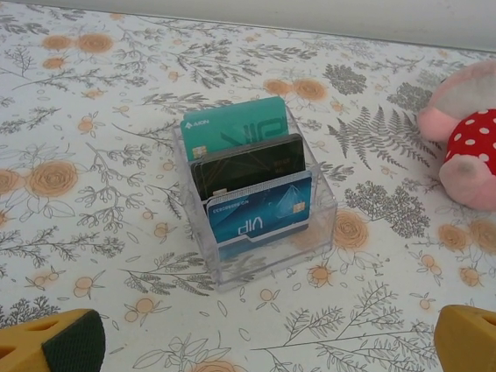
Input: Asked which side of the black card at (244, 165) the pink plush is on, which answer would be a lie, left or right?
Output: left
Input: In the camera view, does sliding the pink plush away from the black card at (244, 165) mean moving it left or right?
Output: right
